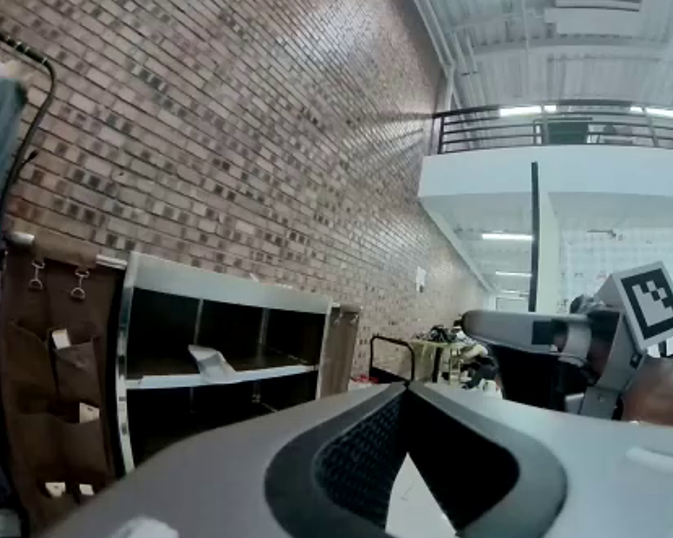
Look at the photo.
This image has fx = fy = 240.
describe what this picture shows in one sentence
A wrist or gripper camera view of a large indoor space with a brick wall, a shelf unit with a brown pocketed hanging organizer beside it, a railed upper level, and a robot arm with a black-and-white square marker on the right.
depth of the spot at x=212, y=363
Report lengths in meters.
0.8 meters
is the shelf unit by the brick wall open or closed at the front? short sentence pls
The shelf unit is open at the front.
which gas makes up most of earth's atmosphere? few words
Nitrogen, about 78%
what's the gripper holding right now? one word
Nothing
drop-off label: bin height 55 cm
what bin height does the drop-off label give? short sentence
The label gives a bin height of 55 cm.
